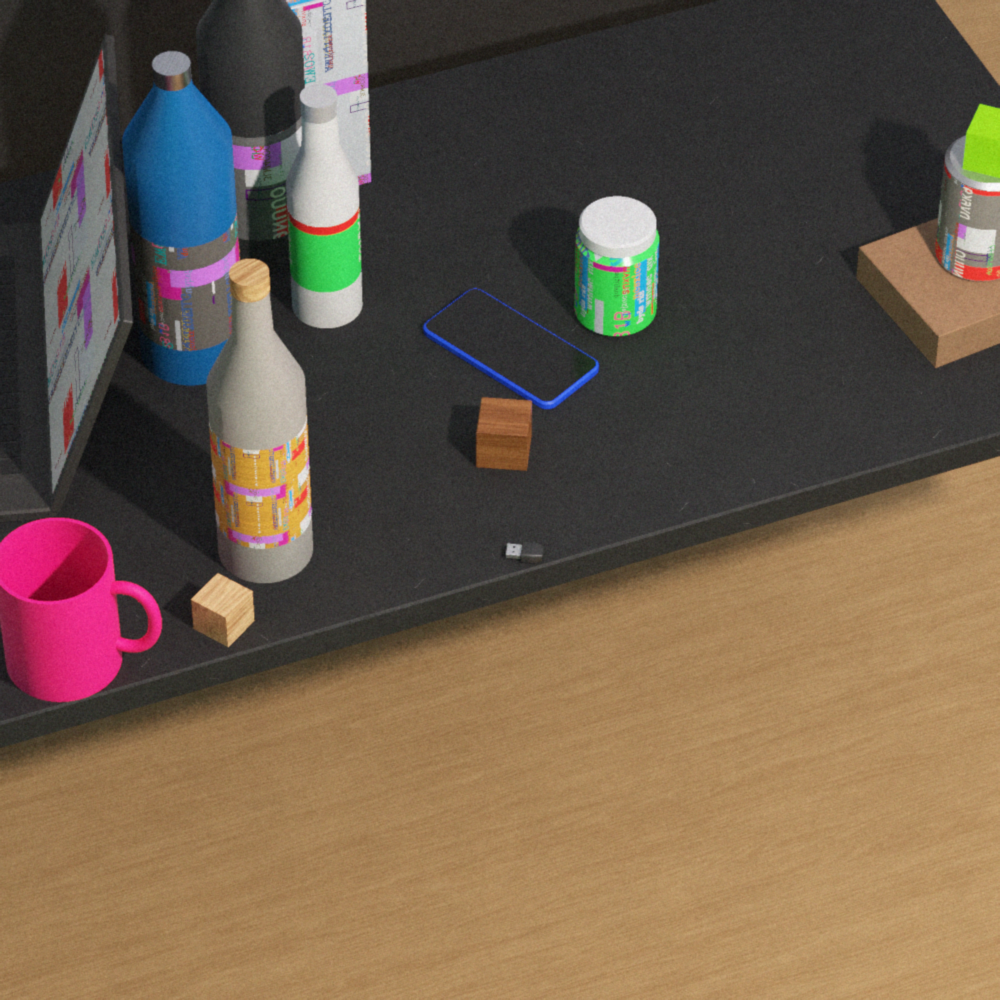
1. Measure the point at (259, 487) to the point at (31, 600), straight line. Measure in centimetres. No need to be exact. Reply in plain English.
The point at (31, 600) lies at a distance from the point at (259, 487) of about 21 cm.
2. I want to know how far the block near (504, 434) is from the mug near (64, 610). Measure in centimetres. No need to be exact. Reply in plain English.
As the crow flies, the block near (504, 434) to the mug near (64, 610) is 42 cm.
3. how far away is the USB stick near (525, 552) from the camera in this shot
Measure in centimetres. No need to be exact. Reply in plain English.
The distance between the lens and the USB stick near (525, 552) is 317 cm.
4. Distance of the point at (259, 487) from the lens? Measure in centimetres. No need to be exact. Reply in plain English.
In camera coordinates, the point at (259, 487) has a depth of 308 cm.
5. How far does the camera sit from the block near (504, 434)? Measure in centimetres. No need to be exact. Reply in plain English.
The block near (504, 434) sits 322 cm from the camera.
